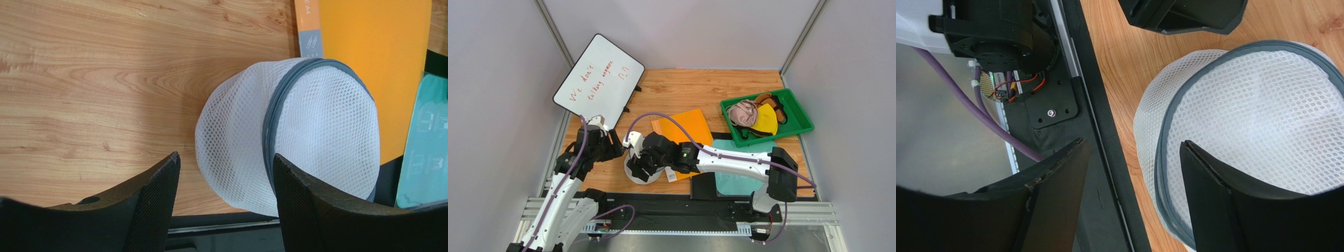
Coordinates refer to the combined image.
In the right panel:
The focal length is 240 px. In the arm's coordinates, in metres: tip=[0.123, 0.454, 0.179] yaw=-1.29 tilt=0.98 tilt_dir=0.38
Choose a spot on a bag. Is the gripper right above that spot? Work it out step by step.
Bag: at (1264, 122)
Where the gripper would land: (1152, 140)
Error right in the picture ≈ 0.094 m
Error up in the picture ≈ 0.015 m
Picture right, in the arm's axes = (cos(yaw), sin(yaw)) = (cos(-1.29), sin(-1.29)) = (0.277, -0.961)
Picture up, in the arm's axes = (-sin(yaw), cos(yaw)) = (0.961, 0.277)
Move = error right × picture right + error up × picture up = 0.094 × (0.277, -0.961) + 0.015 × (0.961, 0.277) = (0.040, -0.086) m
Target = tip + move = (0.123, 0.454) + (0.040, -0.086) = (0.163, 0.368) m
Length of the move = √(0.040² + (-0.086)²) = 0.095 m
Lined up (within 0.02 m)? 0.095 ≥ 0.02, so no
